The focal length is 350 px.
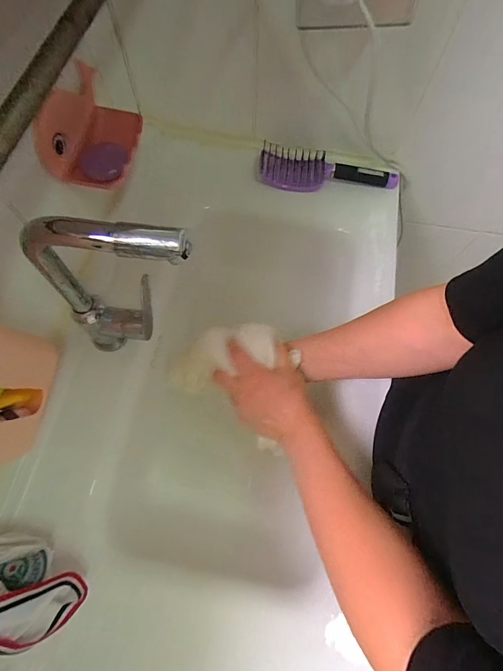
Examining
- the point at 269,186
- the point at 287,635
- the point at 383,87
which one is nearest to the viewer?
the point at 287,635

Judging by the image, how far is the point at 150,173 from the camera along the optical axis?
0.569m

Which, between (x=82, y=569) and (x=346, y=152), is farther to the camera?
(x=346, y=152)

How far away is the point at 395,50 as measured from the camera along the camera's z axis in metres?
0.465

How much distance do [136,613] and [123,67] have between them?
76.2 centimetres

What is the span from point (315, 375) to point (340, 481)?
14.6 centimetres

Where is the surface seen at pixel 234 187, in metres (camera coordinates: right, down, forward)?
(-0.030, -0.258, 0.612)

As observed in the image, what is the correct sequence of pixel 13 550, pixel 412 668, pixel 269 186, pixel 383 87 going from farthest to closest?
pixel 269 186 > pixel 383 87 > pixel 13 550 > pixel 412 668

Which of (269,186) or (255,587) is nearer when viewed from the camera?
(255,587)

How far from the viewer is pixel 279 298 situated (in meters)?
0.632

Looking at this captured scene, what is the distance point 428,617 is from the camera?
248mm

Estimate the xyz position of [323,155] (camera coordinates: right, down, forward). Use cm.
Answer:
(12.7, -31.6, 61.6)

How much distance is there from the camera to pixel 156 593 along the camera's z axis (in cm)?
42.0

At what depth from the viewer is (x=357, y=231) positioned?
0.592m

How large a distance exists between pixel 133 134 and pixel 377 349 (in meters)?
0.419

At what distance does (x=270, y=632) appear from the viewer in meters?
0.404

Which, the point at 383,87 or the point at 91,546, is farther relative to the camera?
the point at 383,87

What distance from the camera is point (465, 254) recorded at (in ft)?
2.616

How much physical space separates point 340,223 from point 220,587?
55.9 cm

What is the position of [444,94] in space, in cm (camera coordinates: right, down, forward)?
(28.7, -35.9, 52.0)

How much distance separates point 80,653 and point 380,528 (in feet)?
1.172

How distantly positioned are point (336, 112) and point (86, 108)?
365 mm

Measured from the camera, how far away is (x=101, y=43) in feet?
1.690
